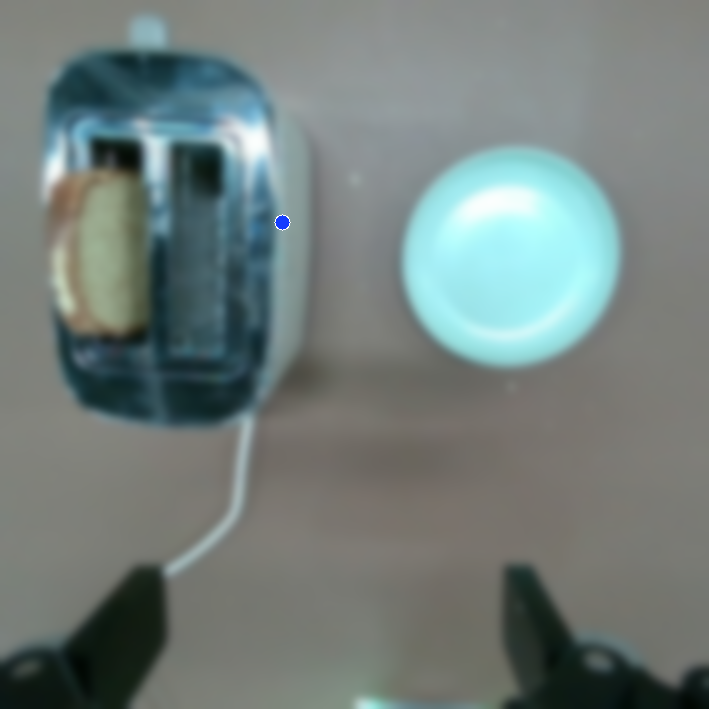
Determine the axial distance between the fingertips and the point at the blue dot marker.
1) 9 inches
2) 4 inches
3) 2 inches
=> 1
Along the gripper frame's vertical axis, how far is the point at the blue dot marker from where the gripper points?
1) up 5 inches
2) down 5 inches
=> 1
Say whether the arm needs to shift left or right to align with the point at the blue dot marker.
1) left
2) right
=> 1
